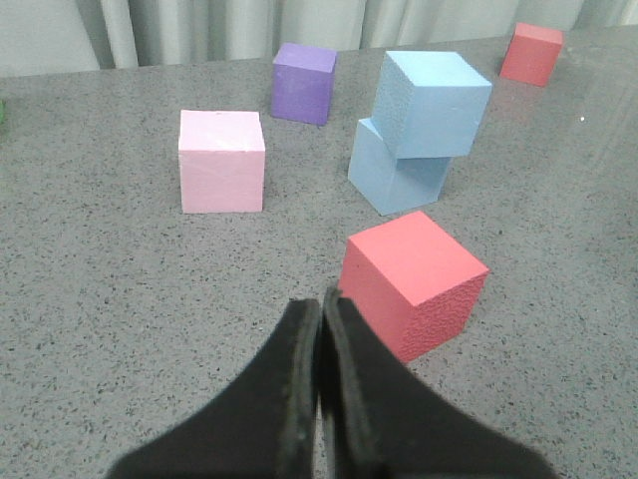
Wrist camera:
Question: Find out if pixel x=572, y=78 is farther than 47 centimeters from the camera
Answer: yes

